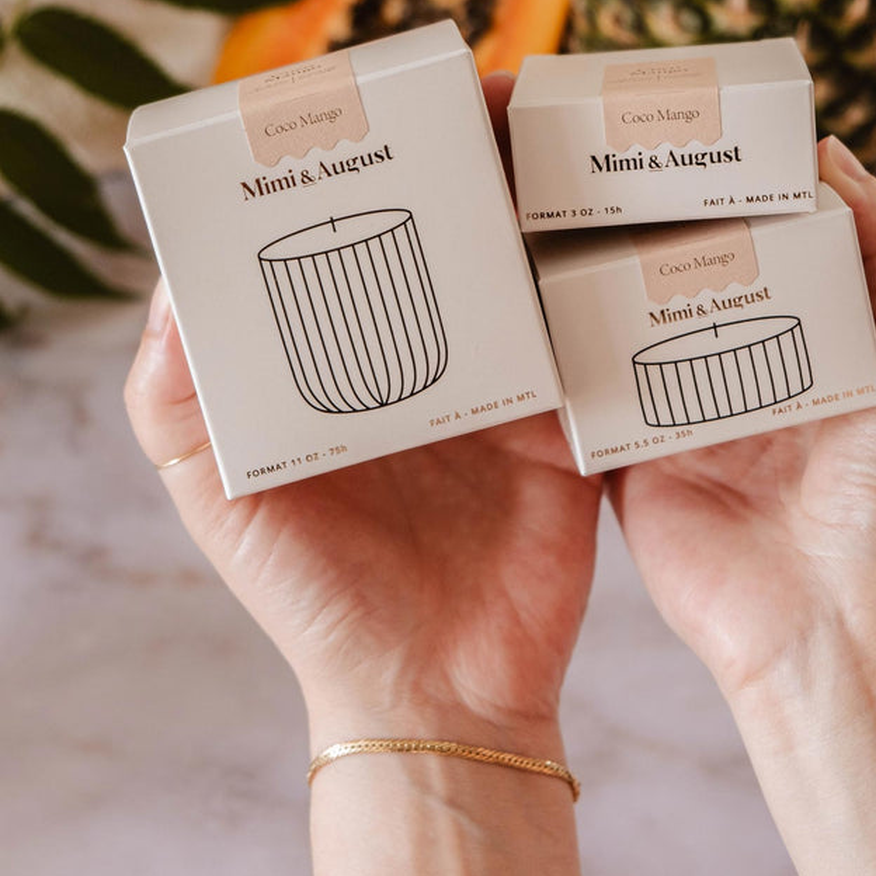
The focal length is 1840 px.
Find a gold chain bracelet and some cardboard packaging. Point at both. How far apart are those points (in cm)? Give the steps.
Gold chain bracelet: pixel (444, 750), depth: about 42.6 cm
Cardboard packaging: pixel (341, 260), depth: about 38.4 cm
Difference across the image: about 11.6 cm
Depth difference = 42.6 - 38.4 = 4.2 cm
Total distance = sqrt(difference across the image^2 + depth difference^2) = sqrt(11.6^2 + 4.2^2) = 12.3 cm
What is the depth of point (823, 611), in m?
0.42
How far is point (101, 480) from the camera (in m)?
0.56
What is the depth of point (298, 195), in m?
0.38
